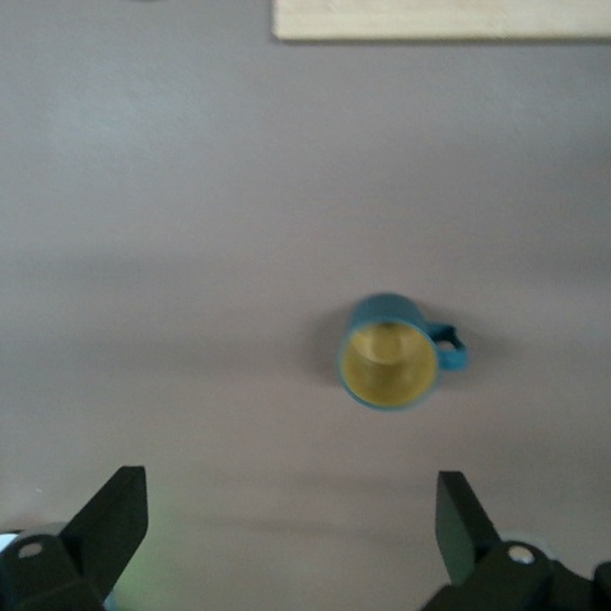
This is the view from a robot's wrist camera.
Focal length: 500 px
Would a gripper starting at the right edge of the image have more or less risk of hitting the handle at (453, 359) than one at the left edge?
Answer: more
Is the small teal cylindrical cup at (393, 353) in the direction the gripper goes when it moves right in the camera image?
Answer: yes
